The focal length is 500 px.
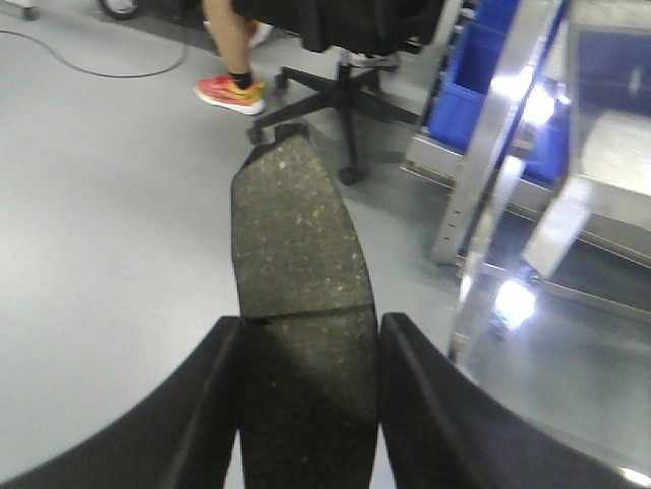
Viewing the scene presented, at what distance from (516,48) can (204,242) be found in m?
0.906

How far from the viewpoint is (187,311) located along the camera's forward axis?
124.5 cm

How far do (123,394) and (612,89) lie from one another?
1.062 m

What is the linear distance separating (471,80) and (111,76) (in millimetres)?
1342

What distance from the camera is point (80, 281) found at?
1290mm

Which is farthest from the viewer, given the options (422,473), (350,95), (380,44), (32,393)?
(350,95)

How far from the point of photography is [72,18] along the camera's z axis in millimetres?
2220

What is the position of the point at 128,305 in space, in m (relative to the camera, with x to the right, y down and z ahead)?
(-0.460, 0.208, 1.249)

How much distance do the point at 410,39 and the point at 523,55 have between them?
1.752 feet

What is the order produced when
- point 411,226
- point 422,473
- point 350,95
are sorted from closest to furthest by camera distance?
point 422,473, point 411,226, point 350,95

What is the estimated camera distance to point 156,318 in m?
1.228

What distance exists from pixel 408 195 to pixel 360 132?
0.341m

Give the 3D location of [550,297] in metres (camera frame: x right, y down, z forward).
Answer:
(0.631, 0.204, 1.338)

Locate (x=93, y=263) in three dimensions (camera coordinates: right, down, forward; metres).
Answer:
(-0.584, 0.111, 1.330)

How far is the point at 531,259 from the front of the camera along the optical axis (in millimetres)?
604

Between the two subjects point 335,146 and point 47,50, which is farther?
point 47,50

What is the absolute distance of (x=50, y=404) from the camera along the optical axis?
3.533 feet

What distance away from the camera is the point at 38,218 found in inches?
56.26

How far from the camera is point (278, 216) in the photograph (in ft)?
0.389

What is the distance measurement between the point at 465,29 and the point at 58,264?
1.222 meters

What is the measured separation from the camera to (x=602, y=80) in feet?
1.989

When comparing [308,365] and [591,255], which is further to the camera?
[591,255]
